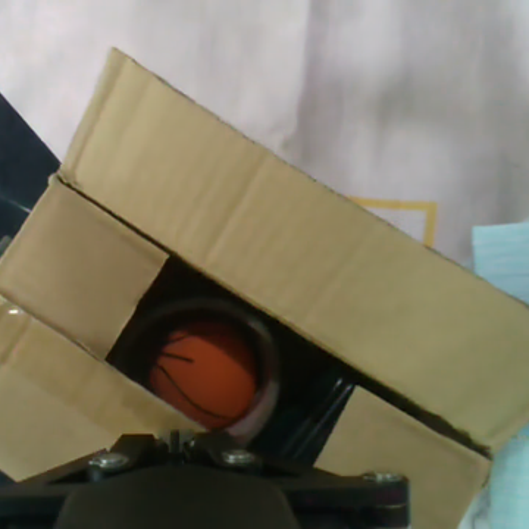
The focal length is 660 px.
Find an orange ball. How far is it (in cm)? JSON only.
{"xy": [204, 371], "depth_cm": 34.0}
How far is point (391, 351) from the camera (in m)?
0.246
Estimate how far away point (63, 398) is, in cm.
25.2
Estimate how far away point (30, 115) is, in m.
0.409
